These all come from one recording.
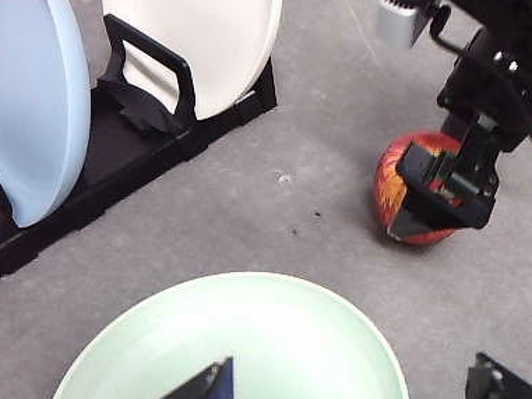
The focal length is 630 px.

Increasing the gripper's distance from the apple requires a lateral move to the left.
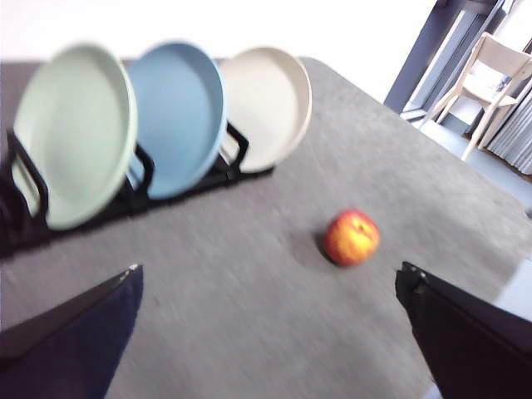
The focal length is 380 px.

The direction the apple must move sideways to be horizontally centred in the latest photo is left.
